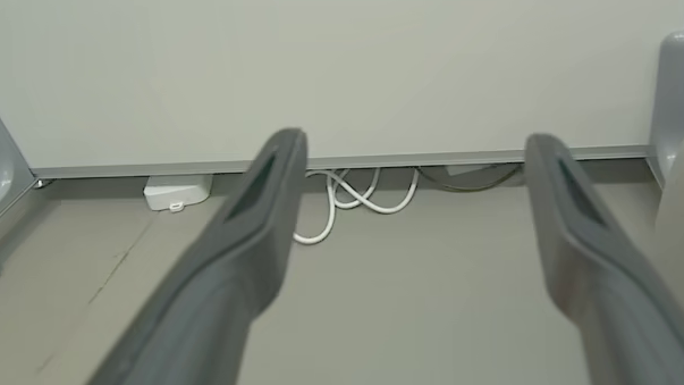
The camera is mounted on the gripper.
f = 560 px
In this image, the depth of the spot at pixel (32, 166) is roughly 0.93 meters.
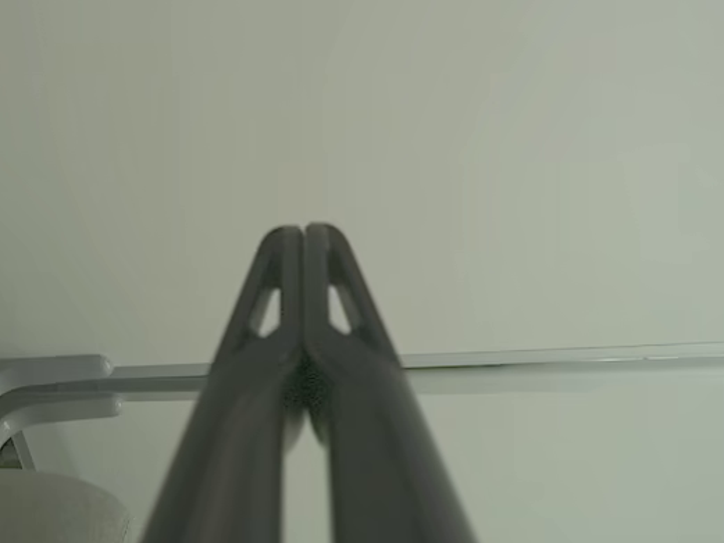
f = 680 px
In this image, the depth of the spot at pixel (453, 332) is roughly 0.94 meters.
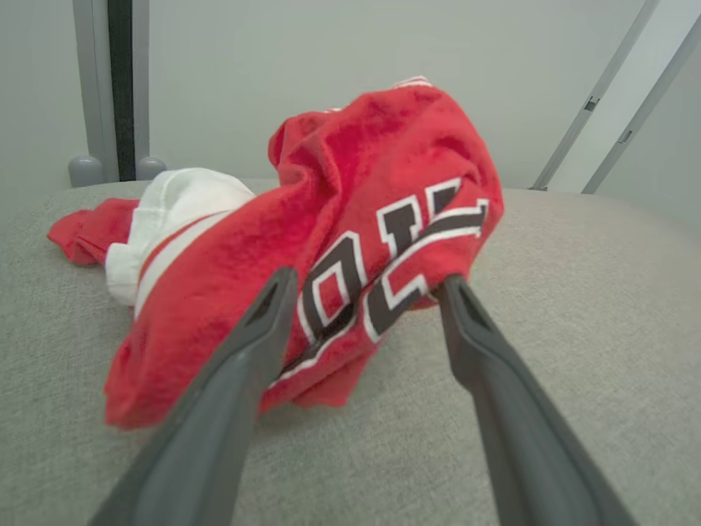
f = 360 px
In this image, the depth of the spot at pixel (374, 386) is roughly 0.18 meters.
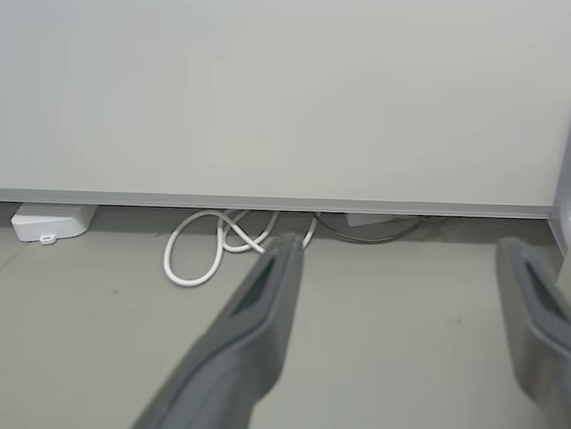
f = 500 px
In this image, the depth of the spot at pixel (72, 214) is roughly 0.78 meters.
